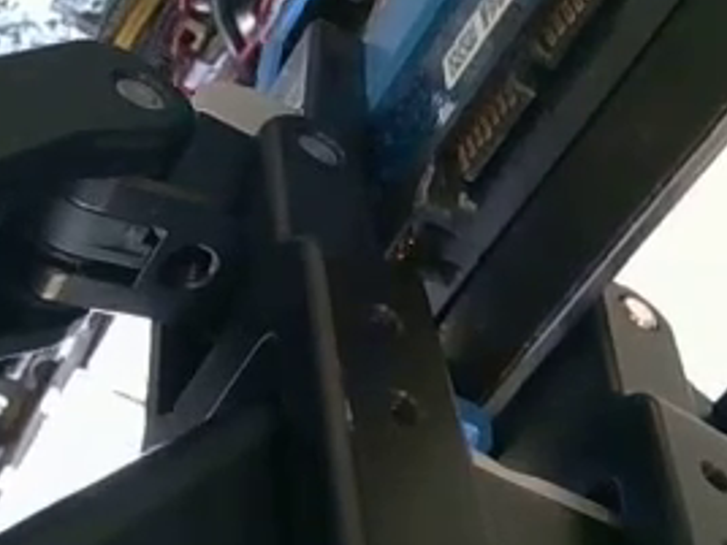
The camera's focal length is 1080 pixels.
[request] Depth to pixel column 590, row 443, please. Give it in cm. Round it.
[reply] 11 centimeters
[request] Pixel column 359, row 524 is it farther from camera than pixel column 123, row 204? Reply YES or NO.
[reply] NO
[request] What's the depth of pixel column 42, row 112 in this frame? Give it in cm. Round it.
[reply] 10 centimeters
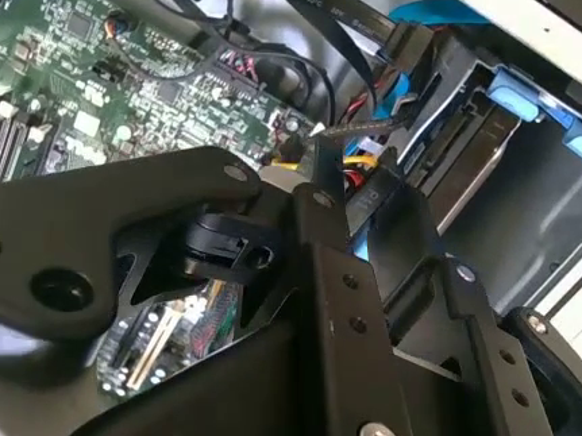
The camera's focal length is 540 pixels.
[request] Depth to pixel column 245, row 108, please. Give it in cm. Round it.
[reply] 32 centimeters
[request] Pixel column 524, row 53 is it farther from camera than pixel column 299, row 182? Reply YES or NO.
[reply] YES
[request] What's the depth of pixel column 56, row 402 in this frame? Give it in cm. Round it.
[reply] 7 centimeters
